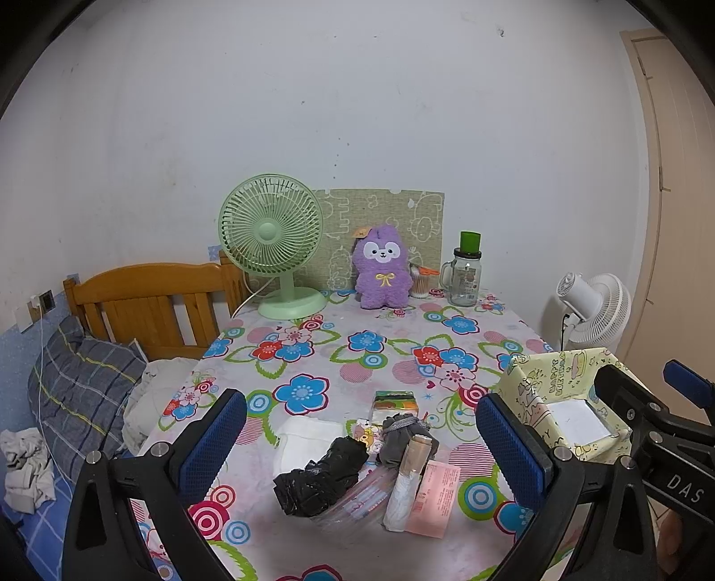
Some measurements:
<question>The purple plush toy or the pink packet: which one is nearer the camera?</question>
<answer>The pink packet</answer>
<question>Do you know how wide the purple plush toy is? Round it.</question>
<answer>About 12cm</answer>
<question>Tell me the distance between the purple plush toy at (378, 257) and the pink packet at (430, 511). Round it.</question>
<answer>About 56cm</answer>
